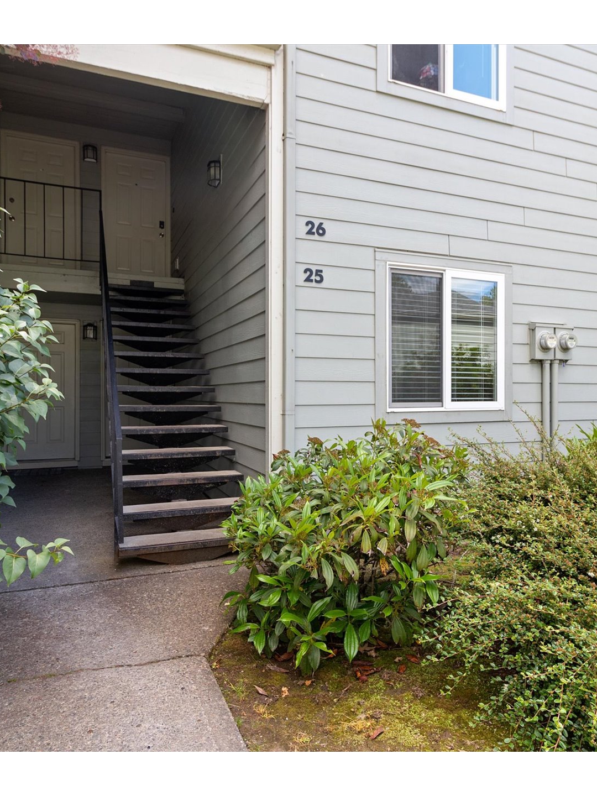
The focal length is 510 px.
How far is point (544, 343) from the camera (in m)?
4.516
